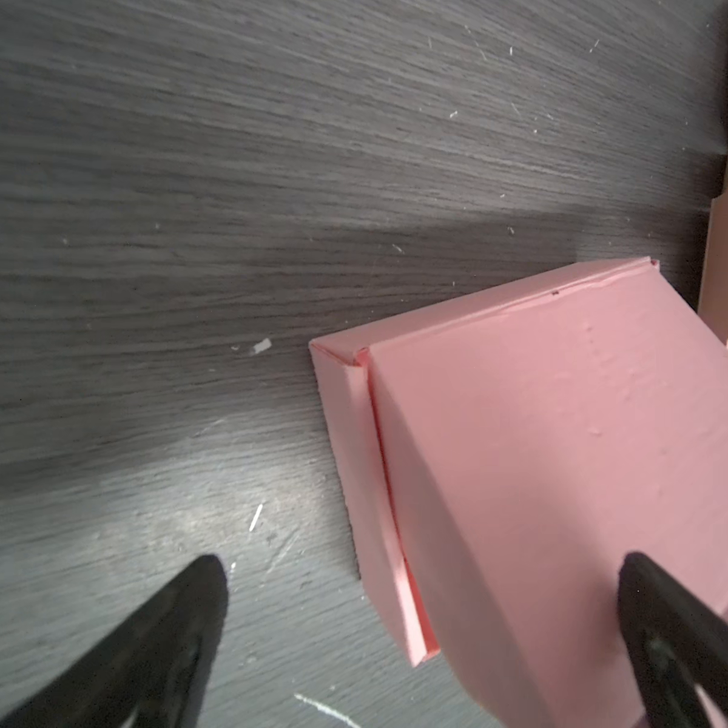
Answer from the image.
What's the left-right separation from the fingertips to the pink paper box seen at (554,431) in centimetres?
right by 4.0
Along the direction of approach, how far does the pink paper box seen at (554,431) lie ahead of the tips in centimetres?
3.1
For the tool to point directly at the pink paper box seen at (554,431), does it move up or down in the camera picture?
up
